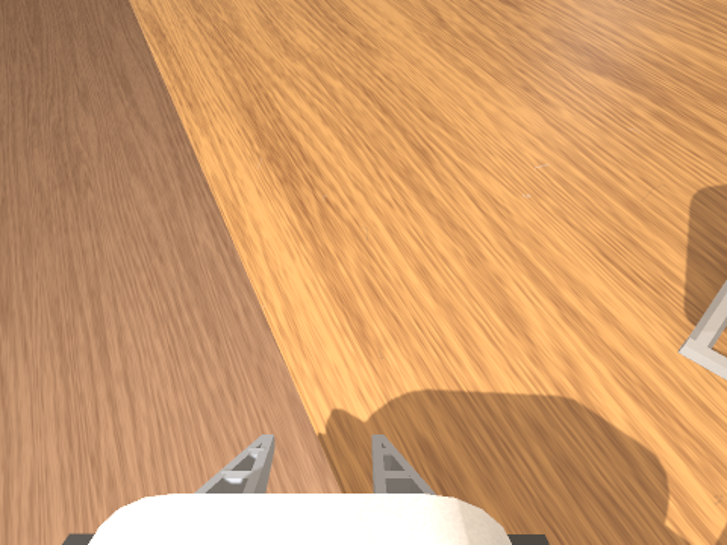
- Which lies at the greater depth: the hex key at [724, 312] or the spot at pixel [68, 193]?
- The spot at pixel [68, 193]
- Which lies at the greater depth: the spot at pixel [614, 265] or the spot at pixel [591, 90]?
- The spot at pixel [591, 90]
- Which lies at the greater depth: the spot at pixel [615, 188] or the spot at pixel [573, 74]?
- The spot at pixel [573, 74]
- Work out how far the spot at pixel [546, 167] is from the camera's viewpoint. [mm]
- 210 mm
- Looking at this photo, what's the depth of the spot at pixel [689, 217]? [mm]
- 183 mm
